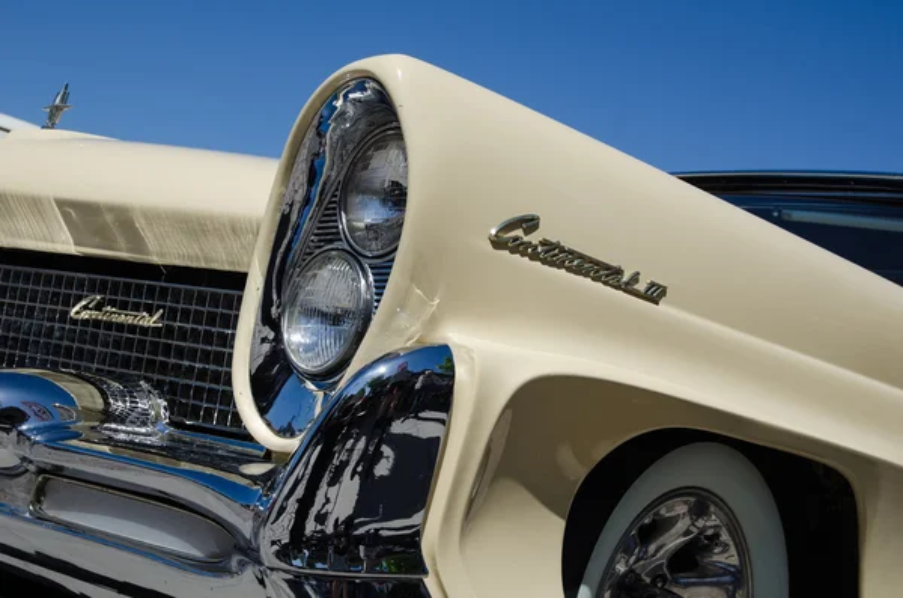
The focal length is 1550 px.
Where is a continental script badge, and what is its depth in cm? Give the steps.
Pixel: (571, 259)
Edge pixels: (494, 228), (664, 297)
Apparent span = √((664 - 494)² + (297 - 228)²) = 183 px
Real span ≈ 20.2 cm
Distance from the camera = focal length · real span / apparent span = 1550 · 20.2 / 183 = 171.1 cm
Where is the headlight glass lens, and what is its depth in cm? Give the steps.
Pixel: (377, 195)
Edge pixels: (367, 256), (387, 131)
Apparent span = √((387 - 367)² + (256 - 131)²) = 127 px
Real span ≈ 14.3 cm
Distance from the camera = focal length · real span / apparent span = 1550 · 14.3 / 127 = 174.5 cm
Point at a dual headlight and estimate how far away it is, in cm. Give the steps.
Pixel: (342, 265)
Edge pixels: (306, 374), (396, 127)
Apparent span = √((396 - 306)² + (374 - 127)²) = 263 px
Real span ≈ 29.8 cm
Distance from the camera = focal length · real span / apparent span = 1550 · 29.8 / 263 = 175.6 cm
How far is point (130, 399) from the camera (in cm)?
200.5
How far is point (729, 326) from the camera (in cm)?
180.7
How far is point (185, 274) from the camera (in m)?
2.176
